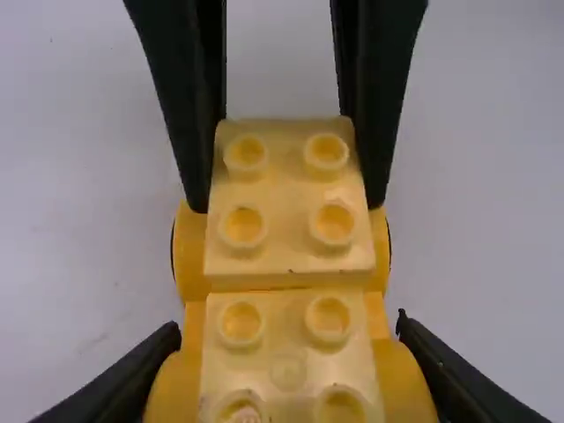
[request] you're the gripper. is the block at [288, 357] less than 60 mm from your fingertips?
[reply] Yep.
